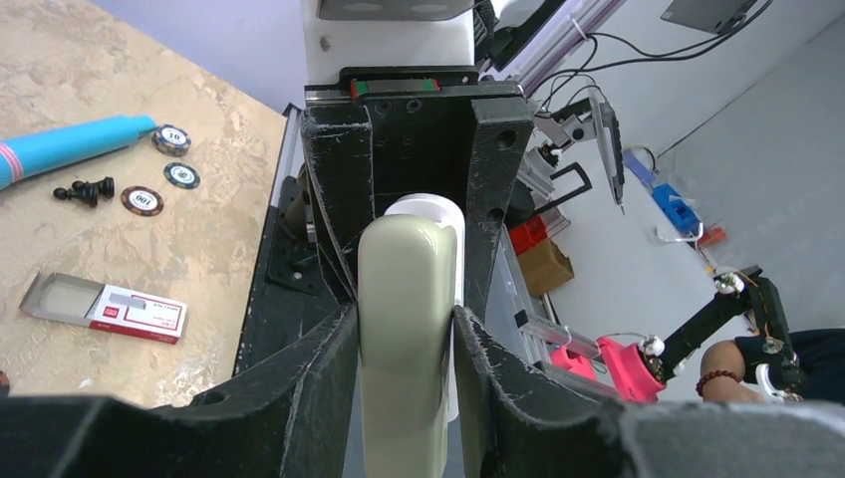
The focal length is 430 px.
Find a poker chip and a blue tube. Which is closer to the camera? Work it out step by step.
Poker chip: pixel (141, 199), depth ≈ 45.8 cm
Blue tube: pixel (36, 153), depth ≈ 37.8 cm
Comparison: 37.8 < 45.8
Answer: blue tube
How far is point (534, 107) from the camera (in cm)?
83.6
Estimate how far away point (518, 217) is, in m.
2.03
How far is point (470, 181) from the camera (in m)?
0.16
